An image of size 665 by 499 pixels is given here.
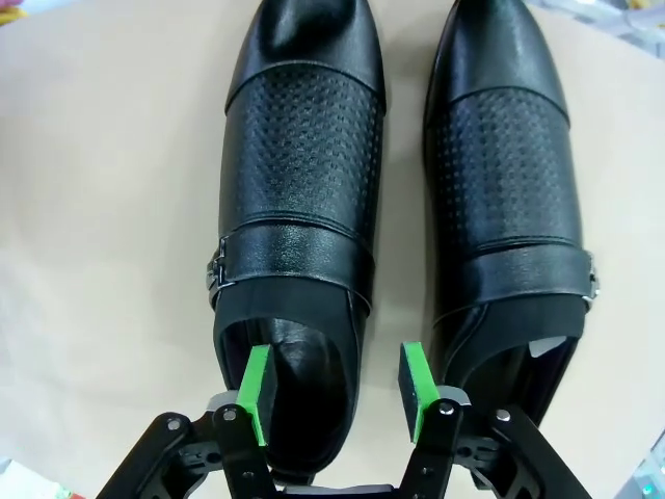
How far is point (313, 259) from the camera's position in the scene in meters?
0.146

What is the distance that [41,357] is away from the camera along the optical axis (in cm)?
29.0

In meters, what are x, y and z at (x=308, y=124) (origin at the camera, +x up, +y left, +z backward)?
(0.056, 0.010, -0.153)

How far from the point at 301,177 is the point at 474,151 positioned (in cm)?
7.8

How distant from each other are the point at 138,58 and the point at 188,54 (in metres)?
0.036

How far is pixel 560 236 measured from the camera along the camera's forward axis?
0.144 m

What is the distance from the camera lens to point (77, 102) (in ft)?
0.673

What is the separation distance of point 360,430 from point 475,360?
171 mm

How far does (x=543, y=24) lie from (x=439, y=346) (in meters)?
0.199

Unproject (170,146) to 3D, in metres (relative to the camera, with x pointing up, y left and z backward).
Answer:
(0.069, 0.100, -0.214)

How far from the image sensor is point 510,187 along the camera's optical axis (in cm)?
15.0

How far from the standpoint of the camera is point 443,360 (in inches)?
6.36

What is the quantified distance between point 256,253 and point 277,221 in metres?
0.015

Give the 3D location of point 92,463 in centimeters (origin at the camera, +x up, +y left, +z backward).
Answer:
(-25.0, 28.9, -34.4)

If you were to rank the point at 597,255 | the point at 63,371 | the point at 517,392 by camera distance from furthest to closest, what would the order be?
the point at 63,371 → the point at 597,255 → the point at 517,392

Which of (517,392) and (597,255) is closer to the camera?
(517,392)

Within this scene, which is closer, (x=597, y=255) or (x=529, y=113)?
(x=529, y=113)

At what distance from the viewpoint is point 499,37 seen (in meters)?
0.149

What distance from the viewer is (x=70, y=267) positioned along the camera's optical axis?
0.821 ft

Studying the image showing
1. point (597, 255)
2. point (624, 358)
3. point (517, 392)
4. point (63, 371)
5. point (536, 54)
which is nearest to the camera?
point (536, 54)

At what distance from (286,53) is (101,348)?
0.273 meters

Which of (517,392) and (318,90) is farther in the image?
(517,392)

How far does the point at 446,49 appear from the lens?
167 millimetres
